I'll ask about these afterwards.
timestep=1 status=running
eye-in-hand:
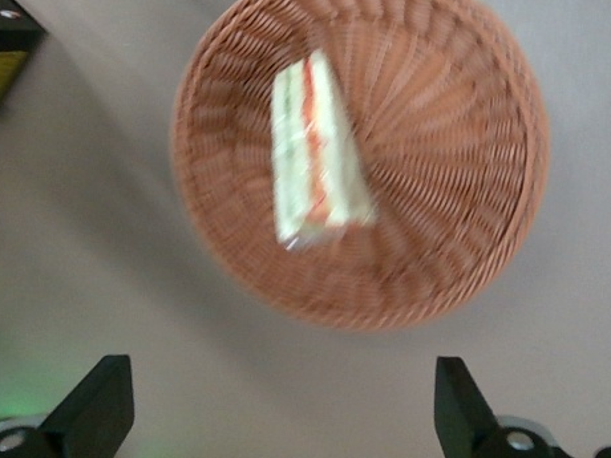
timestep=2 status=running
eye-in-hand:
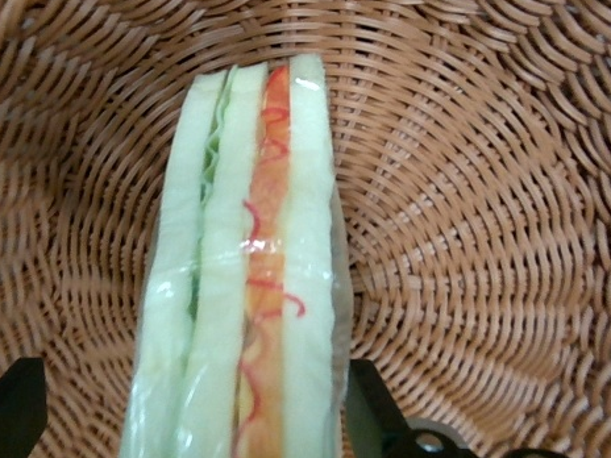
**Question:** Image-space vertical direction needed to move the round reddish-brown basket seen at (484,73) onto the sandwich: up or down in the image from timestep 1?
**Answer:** Down.

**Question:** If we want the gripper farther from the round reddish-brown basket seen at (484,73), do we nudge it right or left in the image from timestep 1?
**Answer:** Left.

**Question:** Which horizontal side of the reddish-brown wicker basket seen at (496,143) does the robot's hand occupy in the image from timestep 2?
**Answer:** Left.

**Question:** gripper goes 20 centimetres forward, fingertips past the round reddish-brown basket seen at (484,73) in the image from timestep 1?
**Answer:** No.

